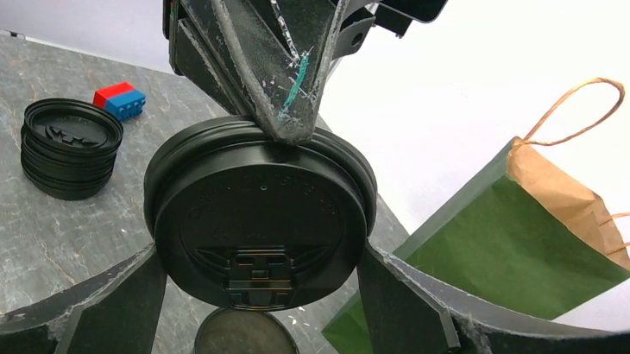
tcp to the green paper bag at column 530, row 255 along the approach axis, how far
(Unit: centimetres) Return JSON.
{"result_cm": 7.6}
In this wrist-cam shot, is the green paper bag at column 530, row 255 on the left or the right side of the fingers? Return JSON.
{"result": "right"}
